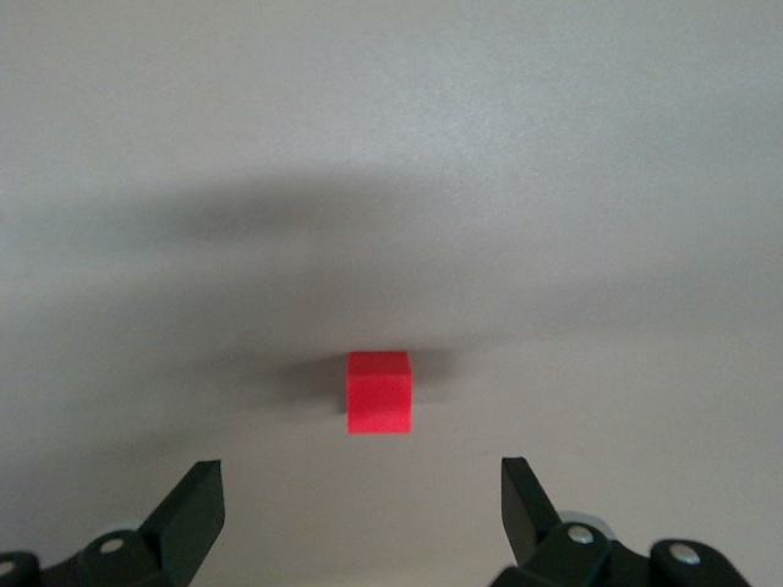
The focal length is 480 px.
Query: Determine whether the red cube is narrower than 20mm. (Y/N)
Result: N.
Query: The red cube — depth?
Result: 254mm.
